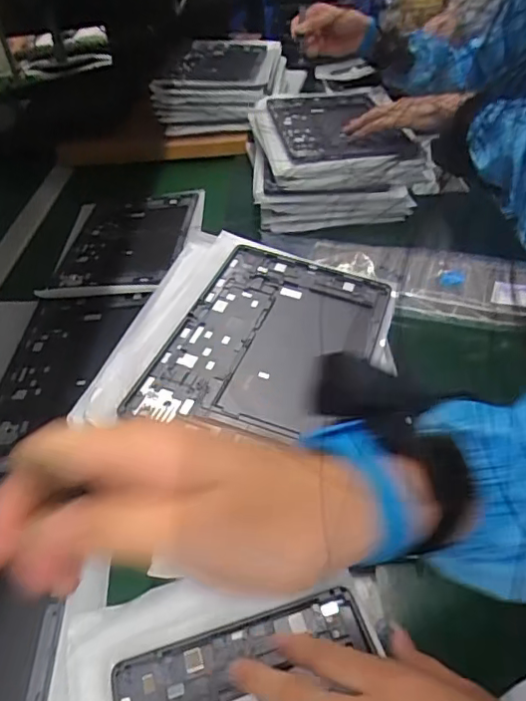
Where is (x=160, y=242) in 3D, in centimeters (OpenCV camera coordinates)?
(-13.2, -13.9, 72.0)

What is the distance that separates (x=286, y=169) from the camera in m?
0.651

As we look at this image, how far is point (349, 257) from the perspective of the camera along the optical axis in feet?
2.130

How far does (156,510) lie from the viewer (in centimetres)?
19.7

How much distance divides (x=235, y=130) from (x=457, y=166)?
30.5 cm

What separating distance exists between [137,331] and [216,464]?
0.297m

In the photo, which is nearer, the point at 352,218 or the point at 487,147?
the point at 487,147

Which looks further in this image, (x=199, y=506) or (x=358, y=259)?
(x=358, y=259)

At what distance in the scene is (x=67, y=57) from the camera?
1.001 m

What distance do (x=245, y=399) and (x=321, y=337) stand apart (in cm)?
10.2

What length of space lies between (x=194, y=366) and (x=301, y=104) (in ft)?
1.457

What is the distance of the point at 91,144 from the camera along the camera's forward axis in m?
0.804

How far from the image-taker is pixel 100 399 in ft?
1.373

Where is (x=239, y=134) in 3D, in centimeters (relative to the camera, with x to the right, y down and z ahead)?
(-3.3, -30.3, 78.5)

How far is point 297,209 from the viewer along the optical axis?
0.683m

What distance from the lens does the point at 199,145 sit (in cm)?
79.6

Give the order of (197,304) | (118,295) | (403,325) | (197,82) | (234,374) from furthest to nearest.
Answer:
1. (197,82)
2. (118,295)
3. (403,325)
4. (197,304)
5. (234,374)

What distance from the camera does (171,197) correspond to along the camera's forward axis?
2.583ft

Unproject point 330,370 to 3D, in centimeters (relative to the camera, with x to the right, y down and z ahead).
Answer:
(3.4, 1.0, 28.3)

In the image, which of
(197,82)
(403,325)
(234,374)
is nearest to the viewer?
(234,374)

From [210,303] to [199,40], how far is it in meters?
0.512

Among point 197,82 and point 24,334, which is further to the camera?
point 197,82

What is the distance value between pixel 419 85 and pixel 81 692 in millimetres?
824
